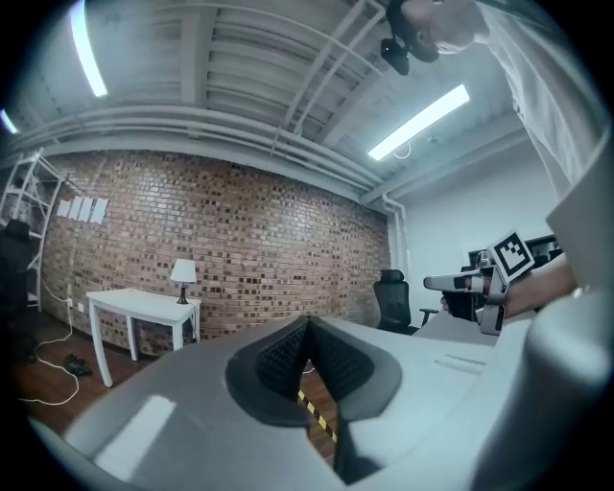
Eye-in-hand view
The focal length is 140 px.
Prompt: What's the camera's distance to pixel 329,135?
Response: roughly 151.2 cm

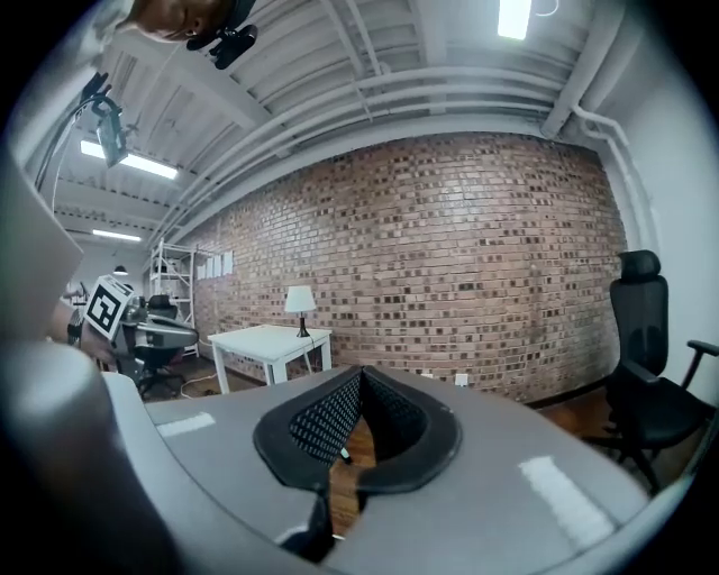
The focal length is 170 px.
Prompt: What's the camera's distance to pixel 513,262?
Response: roughly 96.5 cm

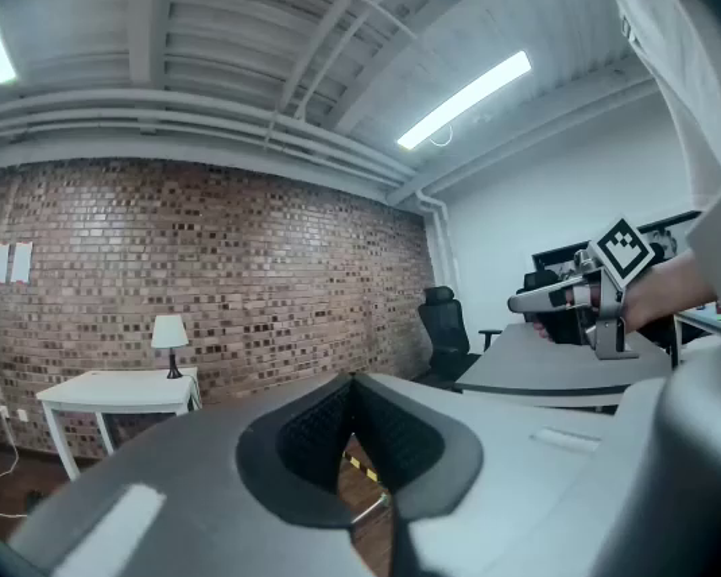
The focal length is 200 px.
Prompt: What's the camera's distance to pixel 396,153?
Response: roughly 237.2 cm

